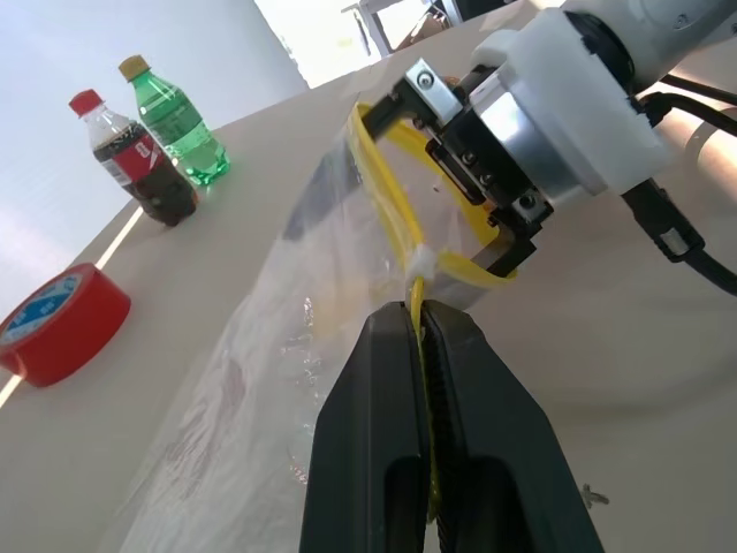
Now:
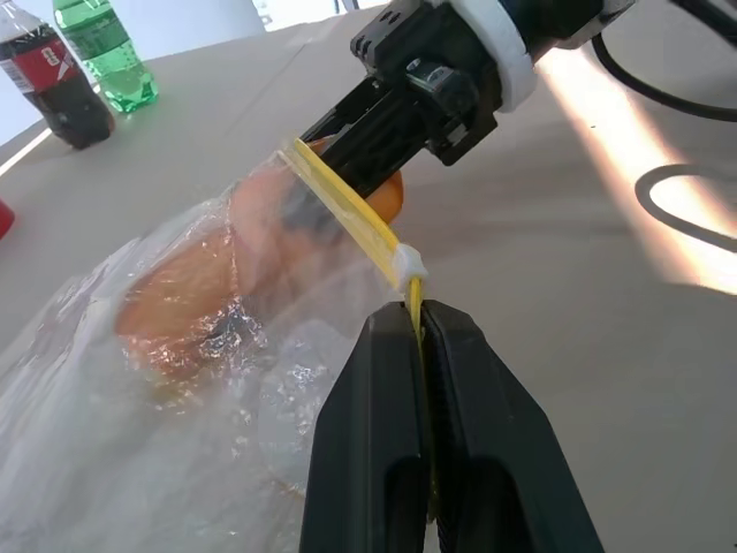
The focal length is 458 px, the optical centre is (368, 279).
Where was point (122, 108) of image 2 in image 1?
[201, 181]
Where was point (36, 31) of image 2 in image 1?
[128, 130]
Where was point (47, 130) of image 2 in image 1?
[139, 210]
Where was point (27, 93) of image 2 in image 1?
[125, 186]
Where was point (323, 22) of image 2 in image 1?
[371, 68]
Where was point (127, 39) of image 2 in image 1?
[200, 120]
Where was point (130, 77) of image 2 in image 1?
[206, 153]
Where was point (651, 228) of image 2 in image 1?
out of view
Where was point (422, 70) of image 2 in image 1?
moved
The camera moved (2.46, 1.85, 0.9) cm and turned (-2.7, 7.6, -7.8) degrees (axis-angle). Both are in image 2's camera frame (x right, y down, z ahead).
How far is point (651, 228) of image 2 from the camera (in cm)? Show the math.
Same point in image 1: out of view, so can't triangulate
Depth by eye: about 18.9 cm
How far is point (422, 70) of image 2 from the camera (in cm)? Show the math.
Same point in image 1: it moved, so can't triangulate
Depth by eye: about 15.5 cm
